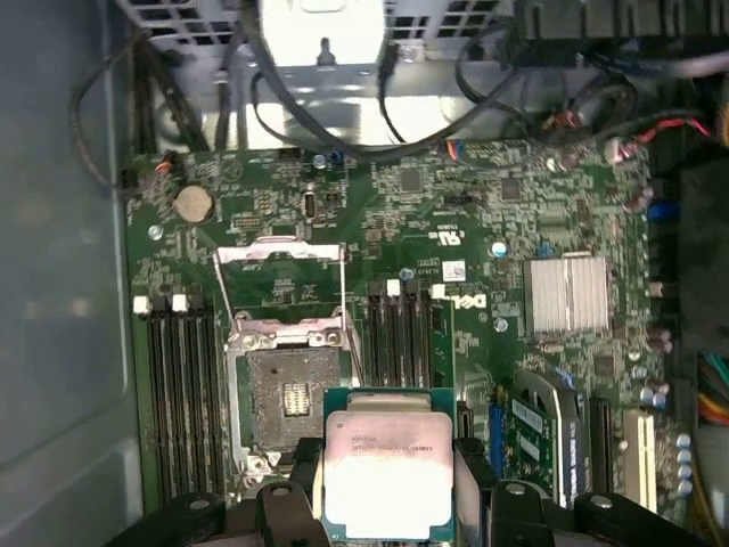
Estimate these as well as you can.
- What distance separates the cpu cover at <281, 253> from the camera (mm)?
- 253 mm.
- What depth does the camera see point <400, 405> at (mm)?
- 159 mm.
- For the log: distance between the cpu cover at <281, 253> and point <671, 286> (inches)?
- 8.8 in.
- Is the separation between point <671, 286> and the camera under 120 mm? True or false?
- False.
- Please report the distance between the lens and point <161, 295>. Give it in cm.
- 25.5 cm.
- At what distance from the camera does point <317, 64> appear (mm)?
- 177 mm.
